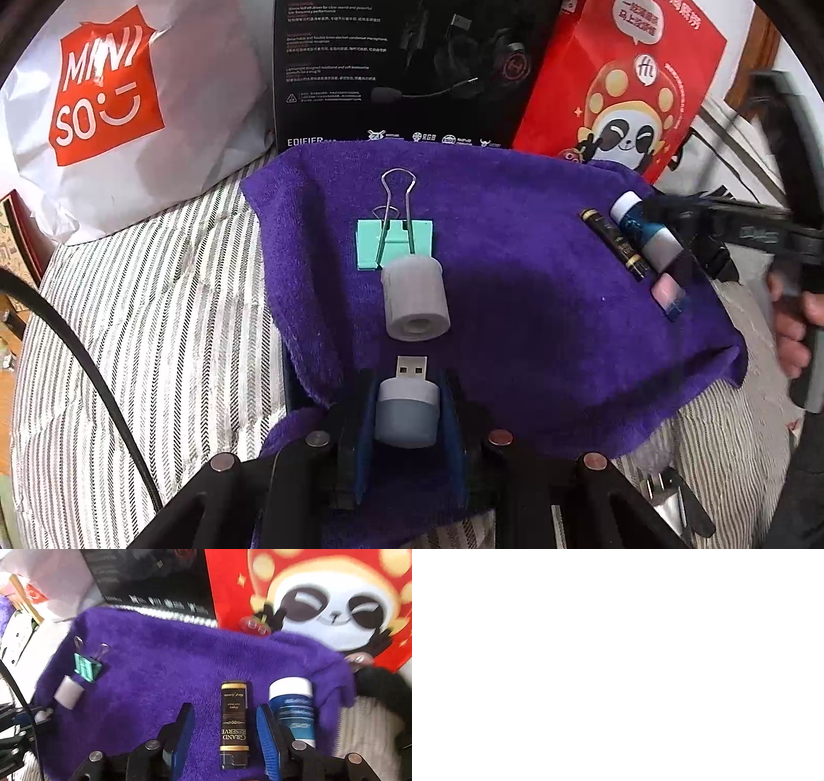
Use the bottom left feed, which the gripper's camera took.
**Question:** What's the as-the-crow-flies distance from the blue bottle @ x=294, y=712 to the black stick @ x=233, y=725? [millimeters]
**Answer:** About 50 mm

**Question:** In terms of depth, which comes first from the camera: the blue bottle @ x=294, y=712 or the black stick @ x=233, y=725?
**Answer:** The blue bottle

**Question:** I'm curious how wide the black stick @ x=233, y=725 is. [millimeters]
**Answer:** About 22 mm

